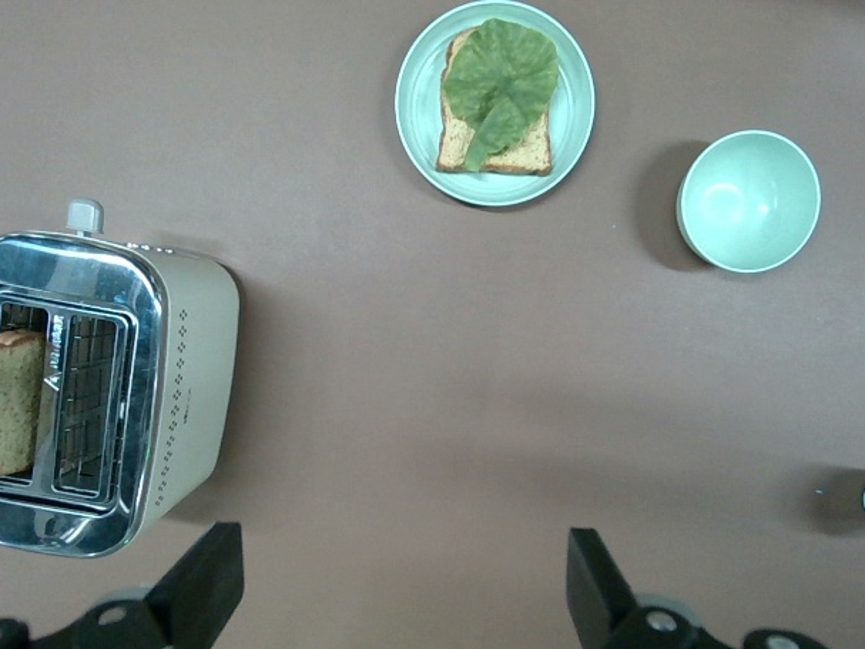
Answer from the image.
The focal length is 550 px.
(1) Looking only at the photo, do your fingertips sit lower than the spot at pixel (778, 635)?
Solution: no
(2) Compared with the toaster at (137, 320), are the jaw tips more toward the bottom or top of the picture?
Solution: bottom
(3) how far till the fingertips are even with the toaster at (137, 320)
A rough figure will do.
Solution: approx. 10 inches
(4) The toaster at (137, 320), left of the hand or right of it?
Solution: left
